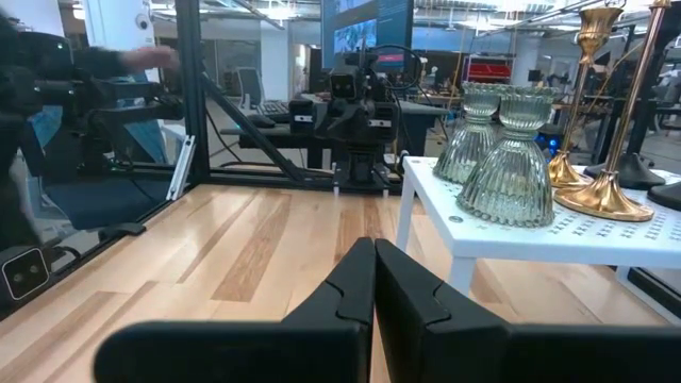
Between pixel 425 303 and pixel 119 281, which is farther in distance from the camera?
pixel 119 281

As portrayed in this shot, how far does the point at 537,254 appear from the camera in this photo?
0.215m

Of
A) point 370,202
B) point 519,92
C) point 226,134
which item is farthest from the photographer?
point 226,134

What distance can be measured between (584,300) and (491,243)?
31.1cm

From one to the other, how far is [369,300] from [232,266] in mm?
423

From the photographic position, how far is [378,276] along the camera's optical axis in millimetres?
87

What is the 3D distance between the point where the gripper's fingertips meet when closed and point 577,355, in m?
0.074

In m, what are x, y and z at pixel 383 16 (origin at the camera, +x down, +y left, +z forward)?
(-0.550, -0.130, 1.075)

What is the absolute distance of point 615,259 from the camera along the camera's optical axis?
214 mm

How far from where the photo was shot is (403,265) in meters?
0.083

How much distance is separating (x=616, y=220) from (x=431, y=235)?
1.071ft

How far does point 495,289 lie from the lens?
0.434 m

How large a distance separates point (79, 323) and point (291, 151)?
0.872 m

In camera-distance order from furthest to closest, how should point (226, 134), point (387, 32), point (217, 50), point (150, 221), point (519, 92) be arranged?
point (217, 50), point (387, 32), point (226, 134), point (150, 221), point (519, 92)

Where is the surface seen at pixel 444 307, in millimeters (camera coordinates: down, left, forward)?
(21, -19, 64)

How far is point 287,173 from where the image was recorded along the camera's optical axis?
765 mm

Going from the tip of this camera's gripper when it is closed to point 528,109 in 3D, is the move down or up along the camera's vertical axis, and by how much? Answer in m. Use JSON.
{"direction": "up", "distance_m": 0.075}

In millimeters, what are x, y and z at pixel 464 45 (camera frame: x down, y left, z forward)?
(-1850, -1533, 4317)

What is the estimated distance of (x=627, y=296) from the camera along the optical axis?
1.440 ft

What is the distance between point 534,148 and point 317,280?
29.1cm

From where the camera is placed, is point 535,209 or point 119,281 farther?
point 119,281

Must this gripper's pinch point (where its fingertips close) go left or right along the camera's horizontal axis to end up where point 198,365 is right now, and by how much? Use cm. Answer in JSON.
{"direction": "left", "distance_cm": 2.6}

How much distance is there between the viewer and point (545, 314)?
393 mm

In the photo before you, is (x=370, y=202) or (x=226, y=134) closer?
(x=370, y=202)

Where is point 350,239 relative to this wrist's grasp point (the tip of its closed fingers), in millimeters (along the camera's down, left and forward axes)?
(55, -4, 440)

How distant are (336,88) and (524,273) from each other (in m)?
0.397

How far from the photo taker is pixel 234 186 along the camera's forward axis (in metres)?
0.770
